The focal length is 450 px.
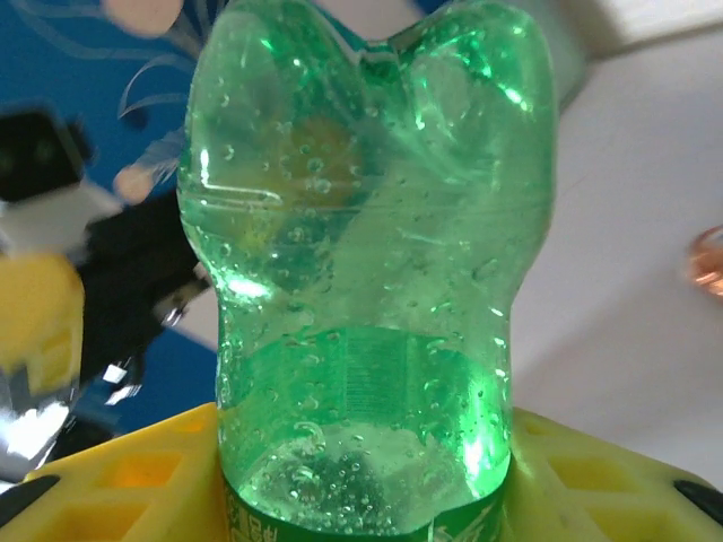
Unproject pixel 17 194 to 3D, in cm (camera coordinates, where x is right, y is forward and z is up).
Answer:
(-15.8, 20.4, 3.5)

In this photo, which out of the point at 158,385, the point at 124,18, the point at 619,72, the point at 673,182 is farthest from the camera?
the point at 158,385

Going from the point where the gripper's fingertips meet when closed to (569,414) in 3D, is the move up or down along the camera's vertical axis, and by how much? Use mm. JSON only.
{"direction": "down", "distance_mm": 104}

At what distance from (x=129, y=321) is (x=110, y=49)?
53.2 cm

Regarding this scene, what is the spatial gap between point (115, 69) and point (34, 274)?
57.6 centimetres

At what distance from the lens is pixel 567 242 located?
543mm

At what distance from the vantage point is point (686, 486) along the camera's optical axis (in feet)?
0.20

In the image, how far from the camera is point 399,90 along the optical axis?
0.249 ft

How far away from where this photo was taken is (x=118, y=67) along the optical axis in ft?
1.95

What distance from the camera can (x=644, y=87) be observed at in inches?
23.20

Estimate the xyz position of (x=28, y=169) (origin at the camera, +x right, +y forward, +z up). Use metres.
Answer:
(-0.154, 0.204, 0.047)

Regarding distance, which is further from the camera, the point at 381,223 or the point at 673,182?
the point at 673,182

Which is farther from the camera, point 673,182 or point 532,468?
point 673,182

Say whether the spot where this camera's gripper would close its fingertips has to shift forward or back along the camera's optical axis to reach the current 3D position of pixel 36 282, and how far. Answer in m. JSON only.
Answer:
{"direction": "forward", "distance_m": 0.048}

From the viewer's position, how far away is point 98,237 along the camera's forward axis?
224 mm

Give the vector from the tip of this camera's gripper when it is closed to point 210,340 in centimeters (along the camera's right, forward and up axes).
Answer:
(-24.7, 63.8, -8.1)

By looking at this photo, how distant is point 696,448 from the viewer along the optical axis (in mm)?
330

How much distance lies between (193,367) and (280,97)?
2.426 ft

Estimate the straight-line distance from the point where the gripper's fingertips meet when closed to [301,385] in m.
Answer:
0.03

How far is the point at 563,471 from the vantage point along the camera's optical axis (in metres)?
0.07

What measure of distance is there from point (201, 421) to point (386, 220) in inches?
1.98

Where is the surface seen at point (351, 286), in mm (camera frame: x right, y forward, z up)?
(-1, 71, -2)

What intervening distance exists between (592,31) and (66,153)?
2.556 ft

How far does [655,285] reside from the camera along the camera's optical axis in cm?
42.5

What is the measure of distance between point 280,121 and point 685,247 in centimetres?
47.9

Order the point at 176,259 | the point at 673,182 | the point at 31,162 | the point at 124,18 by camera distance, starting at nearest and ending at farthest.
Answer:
the point at 31,162, the point at 176,259, the point at 673,182, the point at 124,18

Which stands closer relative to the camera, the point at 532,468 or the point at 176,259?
the point at 532,468
